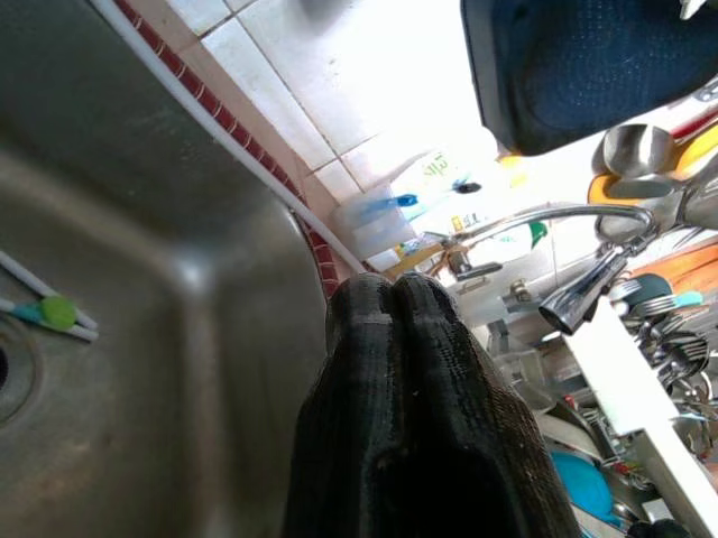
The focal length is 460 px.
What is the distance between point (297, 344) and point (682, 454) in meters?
0.601

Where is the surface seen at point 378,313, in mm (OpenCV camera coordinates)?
(3, 8, 81)

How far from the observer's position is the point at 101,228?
1.201 feet

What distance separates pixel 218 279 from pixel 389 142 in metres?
0.248

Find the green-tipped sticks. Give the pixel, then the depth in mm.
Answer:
(49, 312), 304 mm

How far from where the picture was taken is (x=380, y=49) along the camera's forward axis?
1.388ft

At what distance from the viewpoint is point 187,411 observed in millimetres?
379

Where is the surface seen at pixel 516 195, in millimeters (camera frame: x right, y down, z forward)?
(217, -102, 625)

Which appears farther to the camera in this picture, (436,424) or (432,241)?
(432,241)

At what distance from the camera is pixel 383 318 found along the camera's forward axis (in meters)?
0.079

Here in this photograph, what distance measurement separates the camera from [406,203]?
46.5cm

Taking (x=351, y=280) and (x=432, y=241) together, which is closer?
(x=351, y=280)

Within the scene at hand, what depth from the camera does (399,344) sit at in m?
0.073

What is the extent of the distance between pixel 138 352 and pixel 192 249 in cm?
10.7

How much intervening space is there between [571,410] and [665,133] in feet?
1.538

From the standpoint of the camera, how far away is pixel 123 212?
0.375 m

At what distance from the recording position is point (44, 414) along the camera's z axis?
0.279 metres

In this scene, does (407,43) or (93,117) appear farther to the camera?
(407,43)
